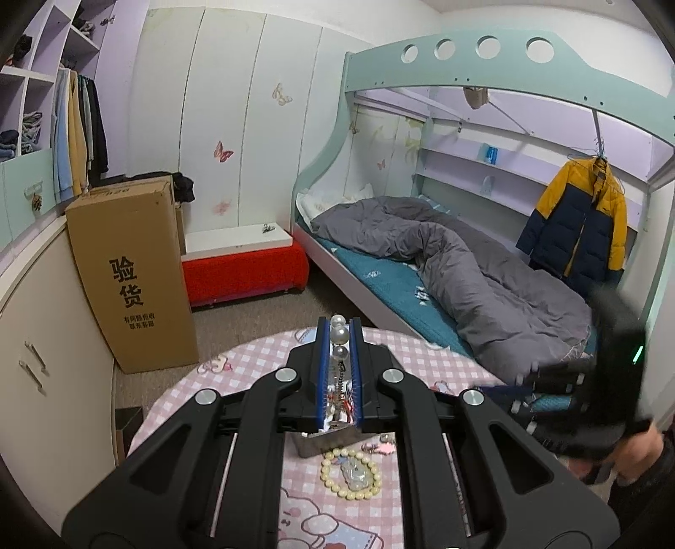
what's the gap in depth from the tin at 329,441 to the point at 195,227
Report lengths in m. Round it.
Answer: 1.24 meters
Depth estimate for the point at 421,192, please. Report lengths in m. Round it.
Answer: 2.29 meters
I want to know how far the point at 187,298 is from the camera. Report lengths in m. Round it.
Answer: 1.14 meters
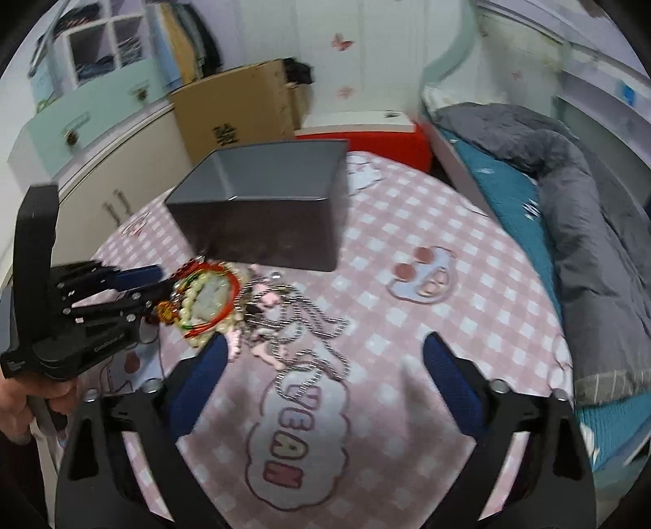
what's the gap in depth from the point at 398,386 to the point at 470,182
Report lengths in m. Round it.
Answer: 0.68 meters
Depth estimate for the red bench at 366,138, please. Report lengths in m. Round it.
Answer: 1.23 meters
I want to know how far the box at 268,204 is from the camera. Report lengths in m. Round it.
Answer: 0.16 meters
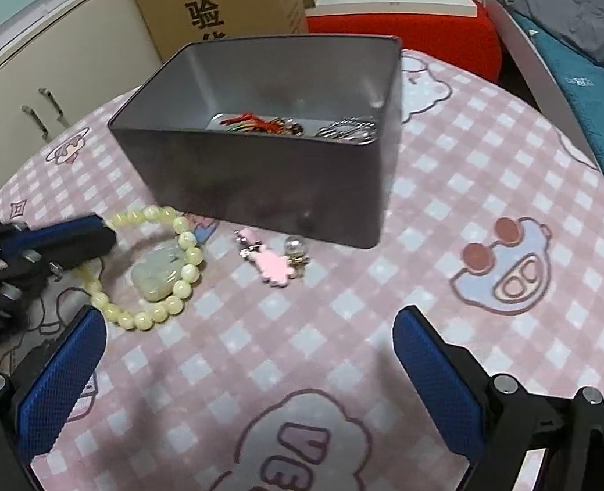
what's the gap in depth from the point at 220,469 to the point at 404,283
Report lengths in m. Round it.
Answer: 0.04 meters
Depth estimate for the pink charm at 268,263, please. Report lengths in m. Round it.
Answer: 0.18 meters
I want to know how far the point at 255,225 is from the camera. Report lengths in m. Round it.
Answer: 0.19 meters
